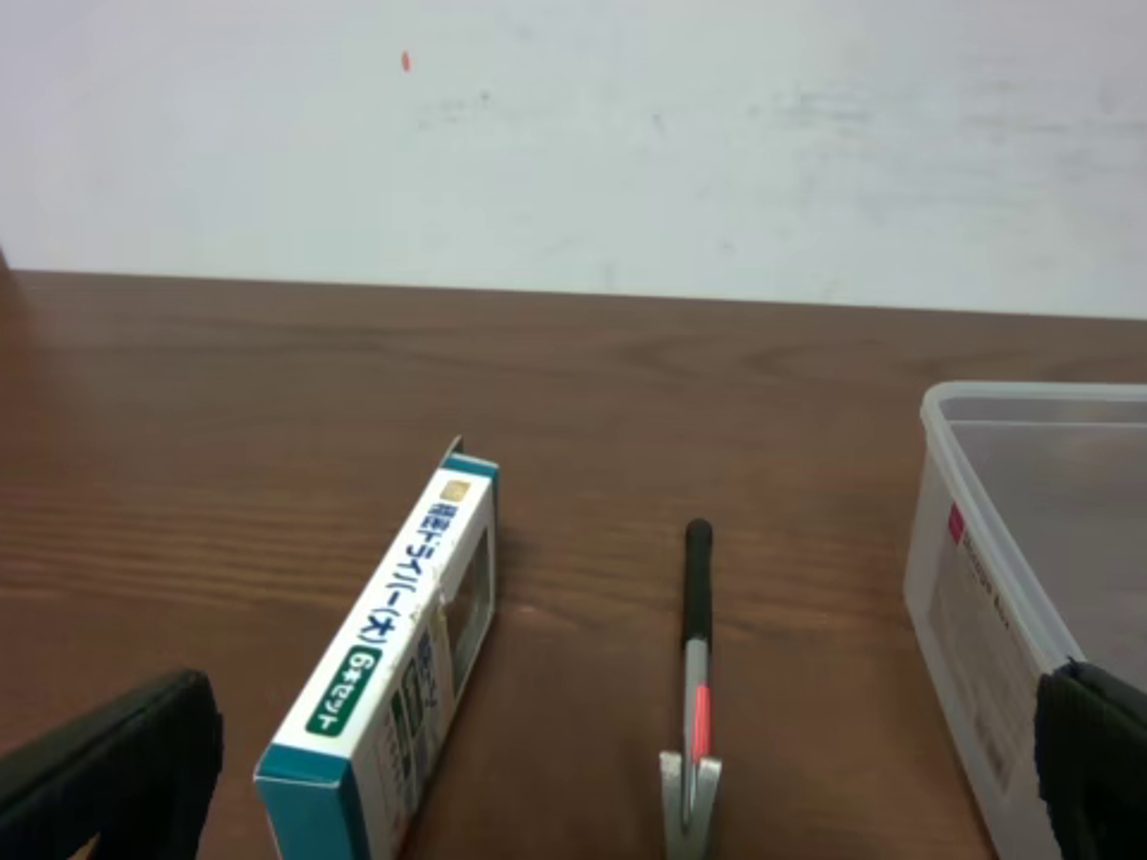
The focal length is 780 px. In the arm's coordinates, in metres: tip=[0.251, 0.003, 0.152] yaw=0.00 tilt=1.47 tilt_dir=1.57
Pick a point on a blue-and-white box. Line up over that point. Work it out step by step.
Blue-and-white box: pixel (357, 693)
Spot straight below the gripper: below the picture
Error right in the picture: about -0.074 m
Error up in the picture: about 0.072 m
Picture right, in the arm's axes = (cos(yaw), sin(yaw)) = (cos(0.00), sin(0.00)) = (1.000, 0.000)
Picture up, in the arm's axes = (-sin(yaw), cos(yaw)) = (0.000, 1.000)
Move = error right * picture right + error up * picture up = -0.074 * (1.000, 0.000) + 0.072 * (0.000, 1.000) = (-0.074, 0.072) m
New position = tip + move = (0.251, 0.003) + (-0.074, 0.072) = (0.177, 0.075) m
Distance to move = sqrt((-0.074)^2 + 0.072^2) = 0.103 m
Lined up before moving (within 0.02 m)? 0.103 >= 0.02, so no
